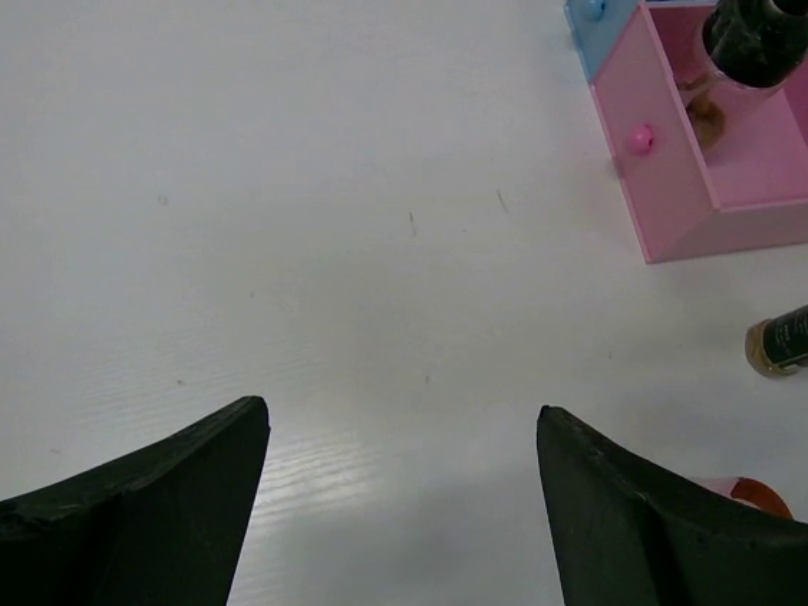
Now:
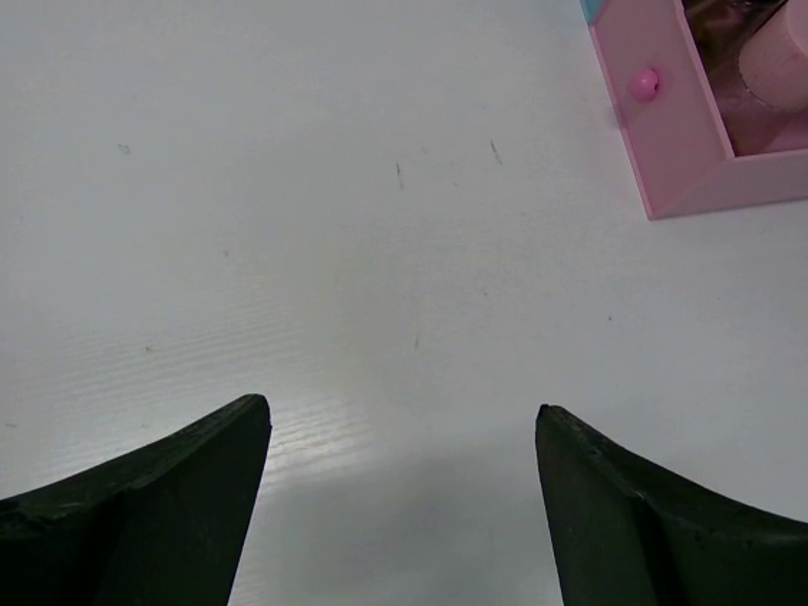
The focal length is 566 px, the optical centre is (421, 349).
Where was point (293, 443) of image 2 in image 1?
[311, 471]
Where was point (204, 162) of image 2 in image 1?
[235, 213]
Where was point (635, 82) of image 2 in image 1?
[631, 137]
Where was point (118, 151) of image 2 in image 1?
[158, 203]
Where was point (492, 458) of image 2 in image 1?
[498, 488]
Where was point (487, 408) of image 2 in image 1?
[493, 440]
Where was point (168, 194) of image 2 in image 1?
[202, 242]
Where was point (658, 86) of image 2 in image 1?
[651, 142]
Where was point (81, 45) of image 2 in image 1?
[128, 110]
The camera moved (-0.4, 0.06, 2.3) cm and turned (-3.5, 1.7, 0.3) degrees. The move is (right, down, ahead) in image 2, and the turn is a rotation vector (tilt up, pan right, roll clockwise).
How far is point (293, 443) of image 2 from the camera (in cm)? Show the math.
In image 1: (311, 471)
Lens distortion: small
Corrected for the turn = (311, 471) rotated by (3.5, -1.7, -0.3) degrees = (295, 436)
Shift in y = 436 - 443 = -7 px, too small to triangulate
Depth ≈ 29.1 cm
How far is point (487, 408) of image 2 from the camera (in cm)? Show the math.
In image 1: (493, 440)
Lens distortion: small
Corrected for the turn = (493, 440) rotated by (3.5, -1.7, -0.3) degrees = (476, 404)
Shift in x = 476 - 487 = -11 px
Pixels from centre = 476 - 421 = 55 px
Depth = (focal length · move right - pixels from centre · move ahead) / shift = (566 · (-0.4) - 55 · 2.3) / (-11) = (-226.4 - 126.5) / (-11) = -352.9 / (-11) = 32.1 cm
